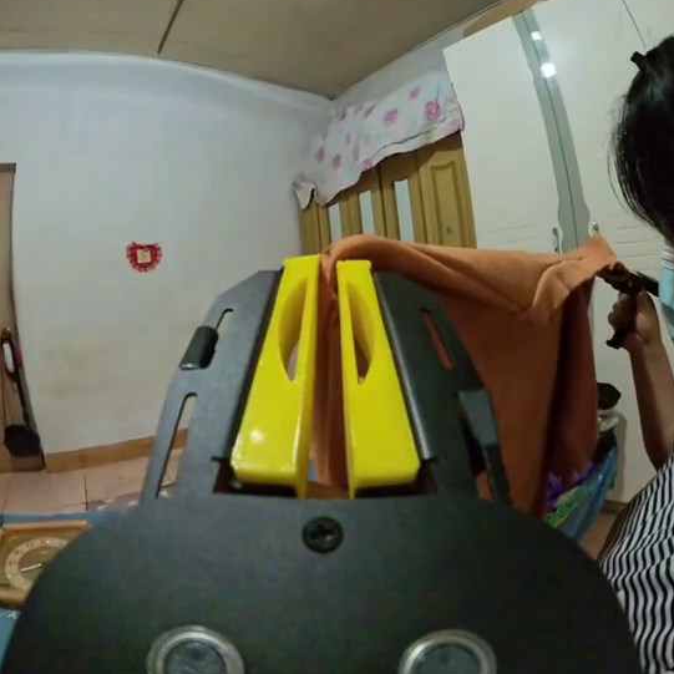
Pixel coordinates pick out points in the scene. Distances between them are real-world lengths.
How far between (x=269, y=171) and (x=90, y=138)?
92.16 inches

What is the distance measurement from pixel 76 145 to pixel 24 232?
1.154 metres

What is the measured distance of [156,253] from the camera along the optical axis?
11.853ft

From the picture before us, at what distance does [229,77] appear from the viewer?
12.352 feet

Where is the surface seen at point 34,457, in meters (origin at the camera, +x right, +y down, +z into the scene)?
(-3.411, 1.576, 3.082)

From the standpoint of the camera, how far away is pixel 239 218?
162.41 inches

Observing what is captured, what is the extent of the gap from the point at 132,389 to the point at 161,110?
336.2 centimetres

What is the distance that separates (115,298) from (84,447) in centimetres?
176.1

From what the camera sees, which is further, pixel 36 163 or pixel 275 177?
pixel 275 177

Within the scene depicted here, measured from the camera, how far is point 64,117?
2730mm

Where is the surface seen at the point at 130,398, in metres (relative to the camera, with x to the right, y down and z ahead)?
(-2.313, 0.770, 3.599)

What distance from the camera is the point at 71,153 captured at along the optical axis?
2884mm

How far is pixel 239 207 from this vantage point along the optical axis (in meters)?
4.100

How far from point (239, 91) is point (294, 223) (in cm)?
202.4

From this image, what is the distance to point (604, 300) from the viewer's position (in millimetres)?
1754

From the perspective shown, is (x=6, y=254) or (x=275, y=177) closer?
(x=6, y=254)

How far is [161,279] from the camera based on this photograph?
3.682 metres

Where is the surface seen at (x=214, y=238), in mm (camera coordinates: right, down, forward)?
(-1482, -1154, 3972)

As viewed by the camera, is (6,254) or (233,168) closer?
(6,254)

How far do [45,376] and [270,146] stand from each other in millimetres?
4026

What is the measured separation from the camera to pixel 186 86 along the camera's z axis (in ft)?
11.384
